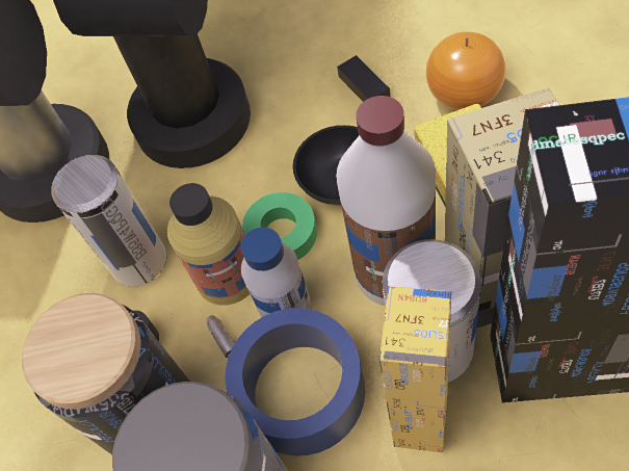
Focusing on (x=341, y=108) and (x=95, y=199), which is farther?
(x=341, y=108)

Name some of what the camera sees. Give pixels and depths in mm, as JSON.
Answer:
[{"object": "jar", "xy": [95, 364], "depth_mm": 484}, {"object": "block", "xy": [362, 79], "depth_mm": 753}, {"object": "box", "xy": [416, 365], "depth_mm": 427}]

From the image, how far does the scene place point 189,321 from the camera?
0.66 m

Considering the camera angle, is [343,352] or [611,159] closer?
[611,159]

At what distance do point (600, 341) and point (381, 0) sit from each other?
0.48 metres

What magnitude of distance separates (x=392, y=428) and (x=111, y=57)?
0.52 meters

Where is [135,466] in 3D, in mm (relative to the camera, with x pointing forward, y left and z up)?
(446, 104, -134)

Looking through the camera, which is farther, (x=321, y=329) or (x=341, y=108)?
(x=341, y=108)

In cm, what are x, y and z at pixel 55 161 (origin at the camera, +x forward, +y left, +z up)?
(71.5, 24.2, 6.9)

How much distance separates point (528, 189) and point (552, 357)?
0.549ft

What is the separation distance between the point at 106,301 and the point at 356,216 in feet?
0.58

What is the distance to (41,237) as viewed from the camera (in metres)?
0.73

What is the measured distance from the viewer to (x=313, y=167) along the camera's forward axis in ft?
2.34

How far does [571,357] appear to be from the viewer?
1.680ft

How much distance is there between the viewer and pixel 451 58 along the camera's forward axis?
0.69 meters

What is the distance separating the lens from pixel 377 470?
1.892 feet

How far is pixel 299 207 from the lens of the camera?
26.86 inches

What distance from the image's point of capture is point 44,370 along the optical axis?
487 millimetres
